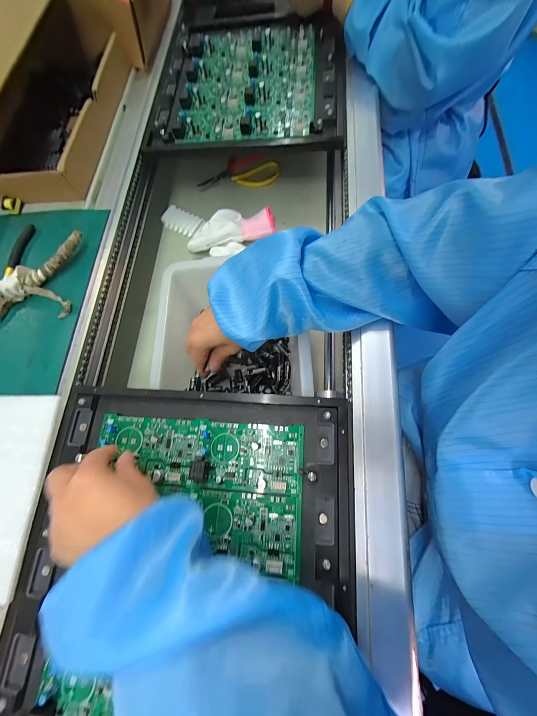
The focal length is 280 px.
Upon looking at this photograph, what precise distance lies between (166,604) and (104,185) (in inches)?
20.64

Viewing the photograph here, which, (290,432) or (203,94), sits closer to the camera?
(290,432)

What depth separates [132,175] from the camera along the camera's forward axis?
0.444 meters

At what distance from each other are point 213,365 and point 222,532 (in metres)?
0.191

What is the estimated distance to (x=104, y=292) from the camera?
0.384 m

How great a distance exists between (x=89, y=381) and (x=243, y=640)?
32.0 centimetres

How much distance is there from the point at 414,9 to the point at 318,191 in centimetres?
23.4

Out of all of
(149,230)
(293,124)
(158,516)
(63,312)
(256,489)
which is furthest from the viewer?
(149,230)

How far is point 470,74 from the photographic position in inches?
16.40

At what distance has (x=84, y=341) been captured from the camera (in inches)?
14.10

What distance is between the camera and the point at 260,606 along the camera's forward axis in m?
0.170

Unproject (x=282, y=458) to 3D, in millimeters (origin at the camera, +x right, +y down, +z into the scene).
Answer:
(15, 108, 289)

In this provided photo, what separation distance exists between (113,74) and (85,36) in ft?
0.260

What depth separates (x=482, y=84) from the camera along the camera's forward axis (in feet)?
1.511

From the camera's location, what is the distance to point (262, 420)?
1.000ft

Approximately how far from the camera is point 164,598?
0.155 meters

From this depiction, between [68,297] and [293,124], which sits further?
[293,124]

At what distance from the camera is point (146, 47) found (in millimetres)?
498

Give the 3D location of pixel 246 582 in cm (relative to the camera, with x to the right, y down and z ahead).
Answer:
(-1.4, 14.9, 17.7)

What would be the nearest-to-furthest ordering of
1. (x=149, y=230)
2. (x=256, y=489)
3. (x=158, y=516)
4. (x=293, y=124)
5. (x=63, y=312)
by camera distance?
(x=158, y=516)
(x=256, y=489)
(x=63, y=312)
(x=293, y=124)
(x=149, y=230)

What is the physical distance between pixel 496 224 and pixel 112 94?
618 mm

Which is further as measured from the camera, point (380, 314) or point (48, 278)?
point (48, 278)

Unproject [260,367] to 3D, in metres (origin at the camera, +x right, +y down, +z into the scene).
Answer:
(-0.012, 0.016, 0.414)
